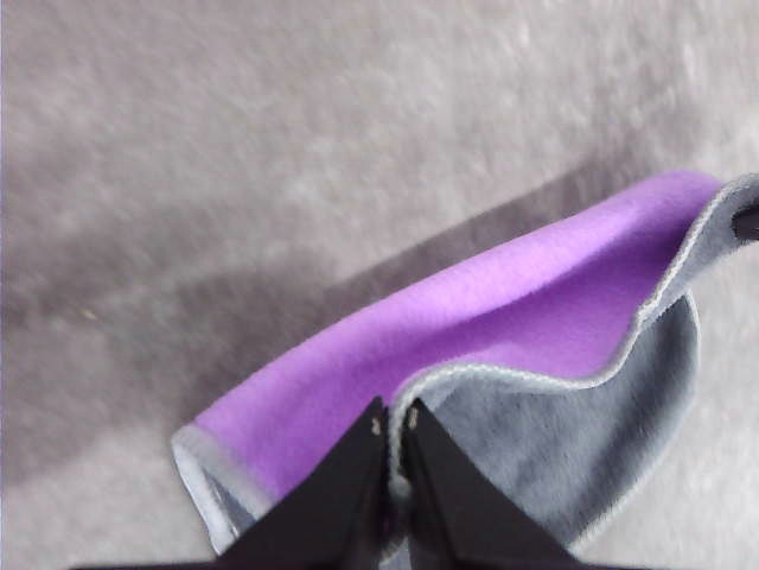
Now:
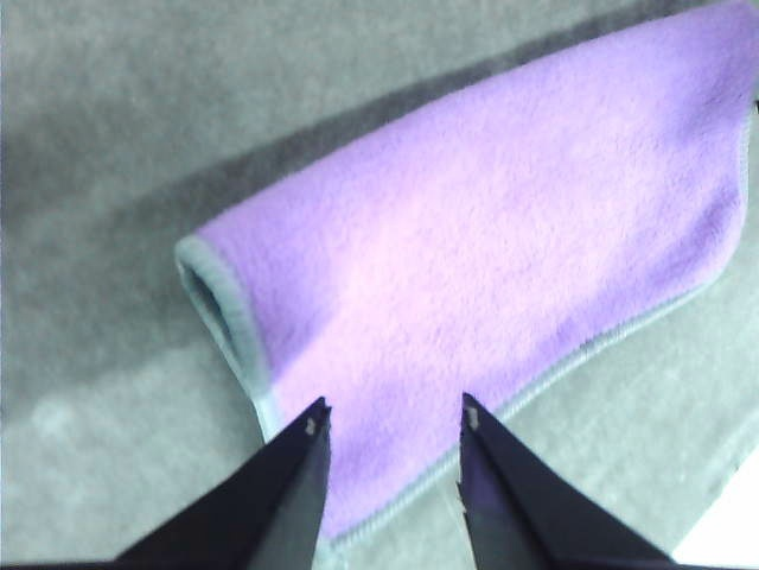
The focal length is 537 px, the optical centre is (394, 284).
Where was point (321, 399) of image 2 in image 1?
on the gripper
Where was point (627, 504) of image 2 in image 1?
out of view
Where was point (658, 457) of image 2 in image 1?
out of view
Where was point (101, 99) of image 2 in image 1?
[163, 396]
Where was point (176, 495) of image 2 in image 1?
out of view
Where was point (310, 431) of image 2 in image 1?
on the gripper
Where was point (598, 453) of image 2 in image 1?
out of view
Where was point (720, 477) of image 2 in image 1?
out of view
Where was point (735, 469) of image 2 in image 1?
out of view
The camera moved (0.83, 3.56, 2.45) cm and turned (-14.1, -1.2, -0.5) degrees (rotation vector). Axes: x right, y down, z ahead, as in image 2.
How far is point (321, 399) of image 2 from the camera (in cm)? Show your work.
Same point in image 1: it moves with the camera, so can't triangulate
Depth ≈ 12.3 cm
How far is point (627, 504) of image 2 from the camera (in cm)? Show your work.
Same point in image 1: out of view, so can't triangulate
Depth ≈ 29.8 cm
